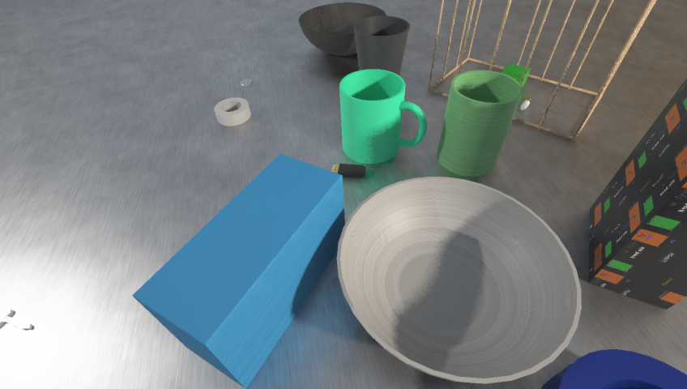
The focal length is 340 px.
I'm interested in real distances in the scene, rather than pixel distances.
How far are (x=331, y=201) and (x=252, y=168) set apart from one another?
0.203m

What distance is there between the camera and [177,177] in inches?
17.98

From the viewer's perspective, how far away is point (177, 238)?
384 millimetres

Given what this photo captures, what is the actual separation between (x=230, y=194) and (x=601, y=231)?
41.5 cm

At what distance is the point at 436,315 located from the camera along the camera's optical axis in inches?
12.04

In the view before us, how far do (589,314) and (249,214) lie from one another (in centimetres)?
31.6

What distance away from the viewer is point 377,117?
406 millimetres

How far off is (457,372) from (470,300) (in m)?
0.084

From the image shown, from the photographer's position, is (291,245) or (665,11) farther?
(665,11)

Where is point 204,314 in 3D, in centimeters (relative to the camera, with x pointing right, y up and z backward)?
(-9.0, -7.7, -21.7)

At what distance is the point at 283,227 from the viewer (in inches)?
10.36

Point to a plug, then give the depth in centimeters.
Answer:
(349, 170), 43.8 centimeters

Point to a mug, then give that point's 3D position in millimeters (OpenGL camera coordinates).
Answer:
[375, 118], at (39, 92, -407)

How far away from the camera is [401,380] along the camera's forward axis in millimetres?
274

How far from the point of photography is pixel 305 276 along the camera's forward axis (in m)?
0.305

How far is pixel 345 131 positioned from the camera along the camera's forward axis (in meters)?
0.445

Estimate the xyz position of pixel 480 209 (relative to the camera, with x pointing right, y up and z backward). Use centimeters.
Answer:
(14.1, -1.6, -34.7)

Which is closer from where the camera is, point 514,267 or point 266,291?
point 266,291

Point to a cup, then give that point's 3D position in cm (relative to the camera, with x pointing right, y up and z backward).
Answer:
[381, 47], at (5.5, 21.5, -49.1)
